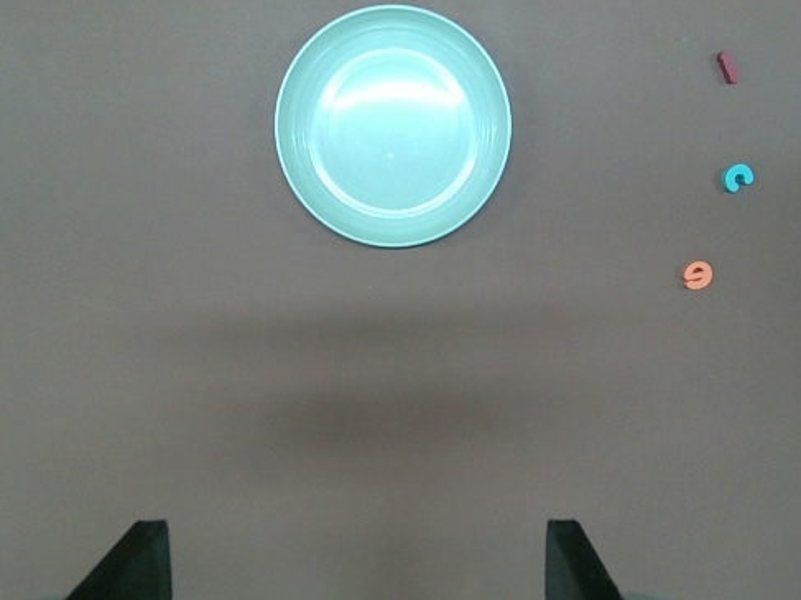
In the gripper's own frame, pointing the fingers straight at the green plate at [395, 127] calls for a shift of 6 mm right and 170 mm up.
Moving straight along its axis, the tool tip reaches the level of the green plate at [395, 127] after 399 mm.
